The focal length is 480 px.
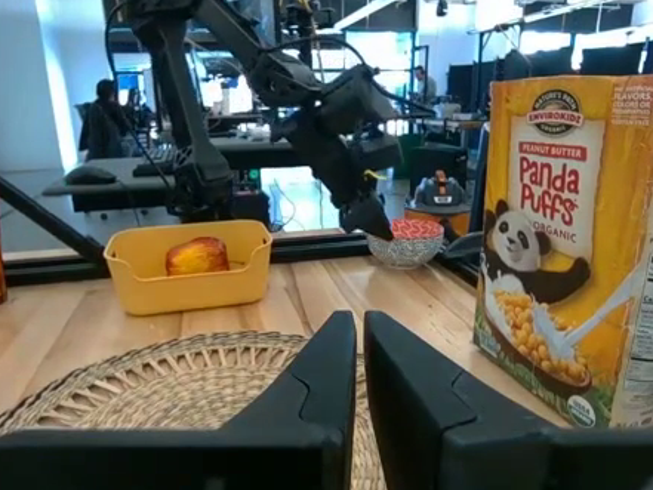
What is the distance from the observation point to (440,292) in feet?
2.140

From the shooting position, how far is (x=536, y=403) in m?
0.415

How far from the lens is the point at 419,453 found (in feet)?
0.215

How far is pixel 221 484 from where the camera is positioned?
0.036m

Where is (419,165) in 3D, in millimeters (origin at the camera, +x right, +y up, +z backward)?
(829, 713, -4320)

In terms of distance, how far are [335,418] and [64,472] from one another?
0.033 m

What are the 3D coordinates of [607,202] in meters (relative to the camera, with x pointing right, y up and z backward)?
(0.191, 0.029, -0.329)

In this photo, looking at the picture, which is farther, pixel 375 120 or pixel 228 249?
pixel 228 249

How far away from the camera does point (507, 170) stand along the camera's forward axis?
41.5cm

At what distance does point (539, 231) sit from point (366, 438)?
21.5 centimetres

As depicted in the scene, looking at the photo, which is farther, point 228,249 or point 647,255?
point 228,249

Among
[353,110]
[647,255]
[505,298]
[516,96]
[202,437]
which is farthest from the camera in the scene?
[353,110]

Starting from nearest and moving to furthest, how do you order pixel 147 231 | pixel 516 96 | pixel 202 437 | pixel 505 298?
pixel 202 437, pixel 516 96, pixel 505 298, pixel 147 231

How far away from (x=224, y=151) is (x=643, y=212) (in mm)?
992

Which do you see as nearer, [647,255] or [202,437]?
[202,437]

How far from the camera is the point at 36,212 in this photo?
66.3 centimetres

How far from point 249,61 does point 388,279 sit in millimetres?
352

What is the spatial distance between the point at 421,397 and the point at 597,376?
35.3 centimetres

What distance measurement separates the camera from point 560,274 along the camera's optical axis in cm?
37.9

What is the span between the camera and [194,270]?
61.9 centimetres

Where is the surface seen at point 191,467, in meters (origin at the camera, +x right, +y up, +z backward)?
(-0.010, -0.016, -0.035)

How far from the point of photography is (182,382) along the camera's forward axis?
0.441m

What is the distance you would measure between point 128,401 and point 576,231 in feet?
1.277
